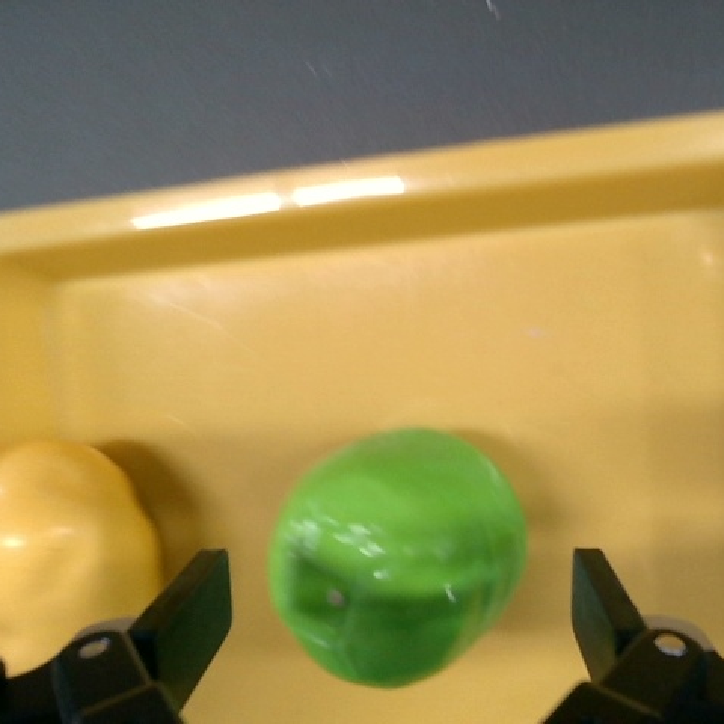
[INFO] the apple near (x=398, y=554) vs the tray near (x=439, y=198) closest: The apple.
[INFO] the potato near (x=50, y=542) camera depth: 192 mm.
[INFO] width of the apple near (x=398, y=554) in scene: 76 mm.
